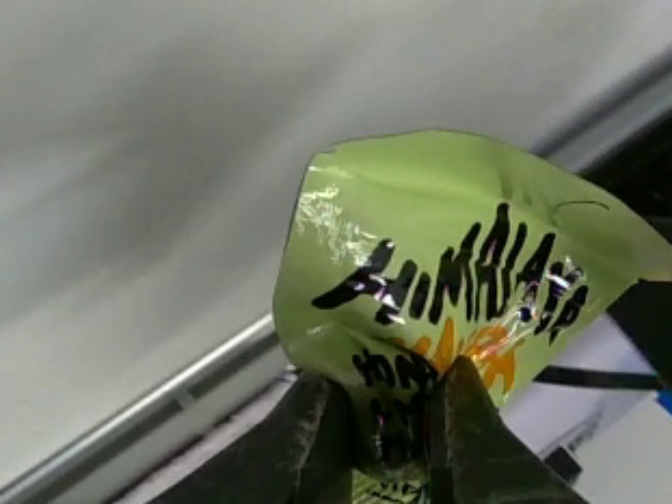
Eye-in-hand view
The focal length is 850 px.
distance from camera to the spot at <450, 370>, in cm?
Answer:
13.1 centimetres.
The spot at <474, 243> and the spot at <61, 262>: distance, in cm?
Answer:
Looks like 9.1 centimetres.
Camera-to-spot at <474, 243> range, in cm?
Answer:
Roughly 13.4 centimetres.
